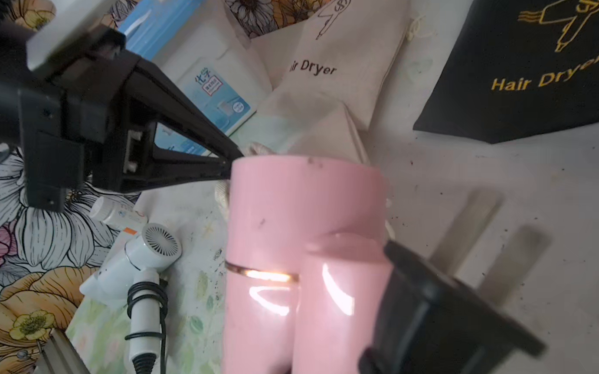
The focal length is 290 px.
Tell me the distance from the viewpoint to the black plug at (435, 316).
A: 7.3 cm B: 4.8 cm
B
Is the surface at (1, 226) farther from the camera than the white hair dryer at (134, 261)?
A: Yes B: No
A
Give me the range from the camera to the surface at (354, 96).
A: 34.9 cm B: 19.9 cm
A
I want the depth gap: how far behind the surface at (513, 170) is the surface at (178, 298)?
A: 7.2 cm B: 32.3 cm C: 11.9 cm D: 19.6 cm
D
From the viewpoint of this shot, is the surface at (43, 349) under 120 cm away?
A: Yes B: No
A
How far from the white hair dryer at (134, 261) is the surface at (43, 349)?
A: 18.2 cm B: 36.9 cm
B
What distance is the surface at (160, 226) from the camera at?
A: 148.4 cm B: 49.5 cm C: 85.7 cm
B
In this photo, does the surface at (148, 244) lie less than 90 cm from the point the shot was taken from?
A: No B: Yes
B
